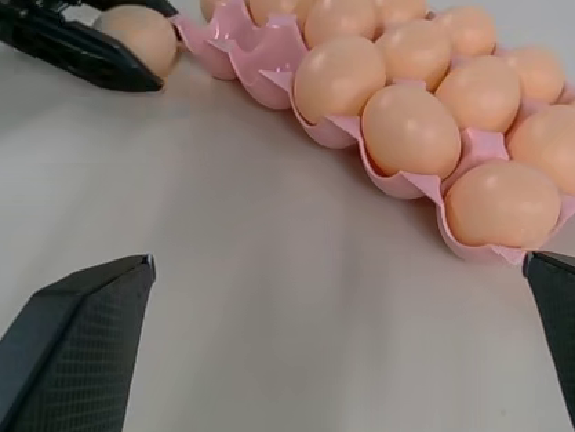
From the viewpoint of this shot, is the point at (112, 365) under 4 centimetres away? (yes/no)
No

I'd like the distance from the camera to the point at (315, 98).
25.2 centimetres from the camera.

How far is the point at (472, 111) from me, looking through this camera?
Estimated at 25.1 centimetres.

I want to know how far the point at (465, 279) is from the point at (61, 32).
Somewhere around 23.0 centimetres.

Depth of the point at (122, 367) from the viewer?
Approximately 8.8 centimetres.

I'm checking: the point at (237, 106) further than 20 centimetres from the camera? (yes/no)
Yes

